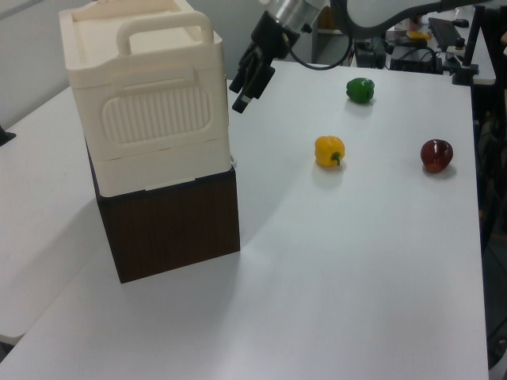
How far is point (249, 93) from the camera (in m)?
0.841
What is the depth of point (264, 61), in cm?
84.7
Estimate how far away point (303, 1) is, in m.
0.787
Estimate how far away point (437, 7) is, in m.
0.709
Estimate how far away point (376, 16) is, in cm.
70.4
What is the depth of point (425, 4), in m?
0.706
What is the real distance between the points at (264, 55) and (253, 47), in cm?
9.5
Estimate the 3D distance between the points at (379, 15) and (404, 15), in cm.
4.1
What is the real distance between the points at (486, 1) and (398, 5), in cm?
14.1
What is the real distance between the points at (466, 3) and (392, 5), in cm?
11.1
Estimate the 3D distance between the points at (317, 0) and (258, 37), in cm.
11.5
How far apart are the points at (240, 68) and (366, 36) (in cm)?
27.8
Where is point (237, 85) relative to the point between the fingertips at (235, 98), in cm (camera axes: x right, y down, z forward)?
0.2, -3.2, 3.0
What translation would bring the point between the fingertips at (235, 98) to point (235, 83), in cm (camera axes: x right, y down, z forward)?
-0.1, -3.5, 2.8
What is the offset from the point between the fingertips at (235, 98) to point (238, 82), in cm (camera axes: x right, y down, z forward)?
0.5, -3.6, 2.8
